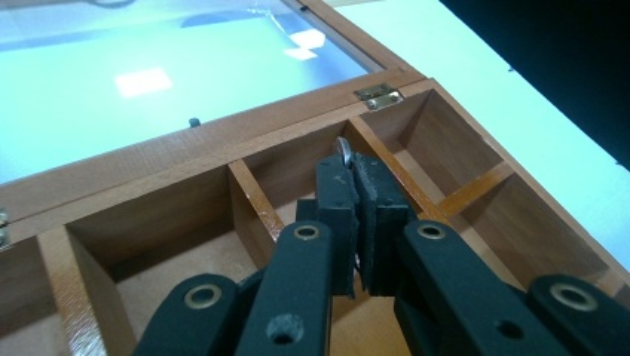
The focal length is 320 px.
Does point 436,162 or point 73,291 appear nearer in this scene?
point 73,291

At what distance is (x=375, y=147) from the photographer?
15.2 centimetres

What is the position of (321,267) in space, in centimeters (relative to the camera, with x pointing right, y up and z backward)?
(0.1, -1.7, -6.2)

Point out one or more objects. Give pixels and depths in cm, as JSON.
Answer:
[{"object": "hinge", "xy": [379, 97], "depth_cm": 17.3}]

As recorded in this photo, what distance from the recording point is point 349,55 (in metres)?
0.211

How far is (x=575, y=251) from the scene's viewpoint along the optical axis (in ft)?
0.503

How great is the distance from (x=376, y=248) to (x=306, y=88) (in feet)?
0.588

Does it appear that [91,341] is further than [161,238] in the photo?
No

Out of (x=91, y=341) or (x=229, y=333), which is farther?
(x=91, y=341)

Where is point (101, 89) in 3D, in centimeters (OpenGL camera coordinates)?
(-13.5, 5.6, -20.3)

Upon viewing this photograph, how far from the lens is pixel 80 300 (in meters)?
0.094

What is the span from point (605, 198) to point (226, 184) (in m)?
0.283

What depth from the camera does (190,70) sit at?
0.744ft

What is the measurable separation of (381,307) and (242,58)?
0.646 feet

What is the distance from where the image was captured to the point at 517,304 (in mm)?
52

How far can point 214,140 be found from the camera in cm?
13.7

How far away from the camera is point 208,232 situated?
162 millimetres

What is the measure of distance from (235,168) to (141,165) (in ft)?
0.116
